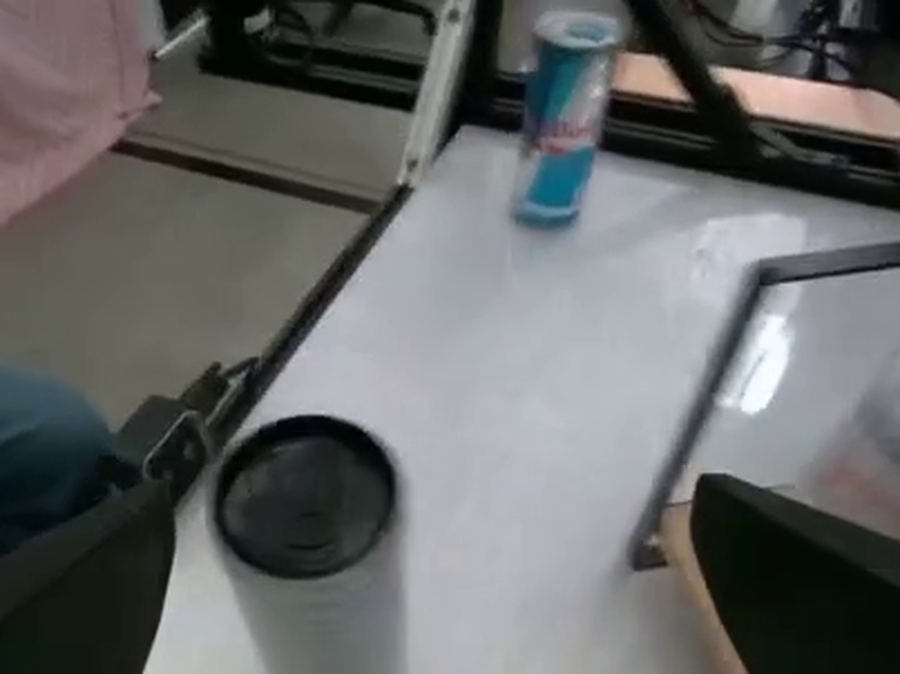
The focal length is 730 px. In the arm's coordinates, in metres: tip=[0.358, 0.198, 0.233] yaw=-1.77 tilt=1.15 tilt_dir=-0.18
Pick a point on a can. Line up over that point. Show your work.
Can: pixel (577, 34)
Going straight down, the gripper lands: below the picture
Error right in the picture ~ 0.116 m
Error up in the picture ~ 0.401 m
Picture right, in the arm's axes = (cos(yaw), sin(yaw)) = (cos(-1.77), sin(-1.77)) = (-0.198, -0.980)
Picture up, in the arm's axes = (-sin(yaw), cos(yaw)) = (0.980, -0.198)
Move = error right * picture right + error up * picture up = 0.116 * (-0.198, -0.980) + 0.401 * (0.980, -0.198) = (0.370, -0.193) m
Target = tip + move = (0.358, 0.198) + (0.370, -0.193) = (0.728, 0.005) m
Distance to move = sqrt(0.370**2 + (-0.193)**2) = 0.417 m
Lined up already (within 0.02 m)? 0.417 >= 0.02, so no
